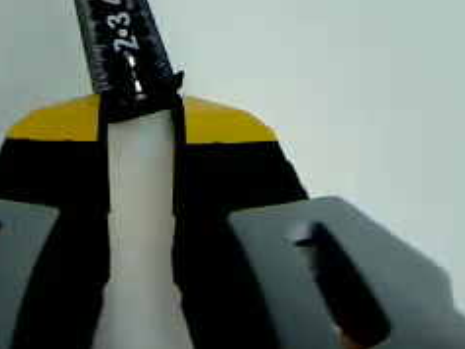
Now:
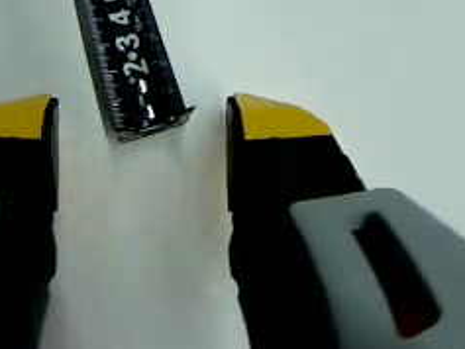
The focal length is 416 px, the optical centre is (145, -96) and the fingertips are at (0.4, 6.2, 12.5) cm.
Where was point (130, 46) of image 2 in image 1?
[120, 23]
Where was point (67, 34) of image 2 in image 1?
[65, 17]
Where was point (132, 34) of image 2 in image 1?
[123, 12]
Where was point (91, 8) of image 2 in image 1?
out of view
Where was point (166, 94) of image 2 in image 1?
[157, 68]
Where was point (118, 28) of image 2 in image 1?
[110, 7]
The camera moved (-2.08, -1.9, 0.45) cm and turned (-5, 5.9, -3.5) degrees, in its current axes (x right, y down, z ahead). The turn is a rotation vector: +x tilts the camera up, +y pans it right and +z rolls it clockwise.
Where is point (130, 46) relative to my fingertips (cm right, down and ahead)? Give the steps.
Match in image 1: (120, 23)
Lens distortion: small
With the camera's turn undone = (120, 23) rotated by (5, -5.9, 3.5) degrees = (71, -17)
Disparity in y = -17 − 46 = -63 px
Pixels from centre = -17 − (-96) = 79 px
Depth = (focal length × move down − pixels from centre × move ahead) ÷ disparity = (416 × (-1.9) − 79 × 0.45) ÷ (-63) = (-790.4 − 35.55) ÷ (-63) = -825.95 ÷ (-63) = 13.1 cm
Right of the camera ≈ -0.5 cm
Down from the camera ≈ 4.7 cm
From the fingertips = (right, down, depth) − fingertips = (-0.5, 4.7, 13.1) − (0.4, 6.2, 12.5) = (-0.9, -1.5, 0.6) cm
If I closed now, would that point be between the fingertips? maybe
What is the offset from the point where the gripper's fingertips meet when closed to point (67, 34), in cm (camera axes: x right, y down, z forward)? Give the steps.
Match in image 1: (65, 17)
Lens distortion: small
With the camera's turn undone = (65, 17) rotated by (5, -5.9, 3.5) degrees = (16, -25)
Disparity in y = -25 − 34 = -59 px
Pixels from centre = -25 − (-96) = 71 px
Depth = (focal length × move down − pixels from centre × move ahead) ÷ disparity = (416 × (-1.9) − 71 × 0.45) ÷ (-59) = (-790.4 − 31.95) ÷ (-59) = -822.35 ÷ (-59) = 13.9 cm
Right of the camera ≈ -2.7 cm
Down from the camera ≈ 4.6 cm
From the fingertips = (right, down, depth) − fingertips = (-2.7, 4.6, 13.9) − (0.4, 6.2, 12.5) = (-3.1, -1.6, 1.4) cm
If I closed now, would that point be between the fingertips? maybe
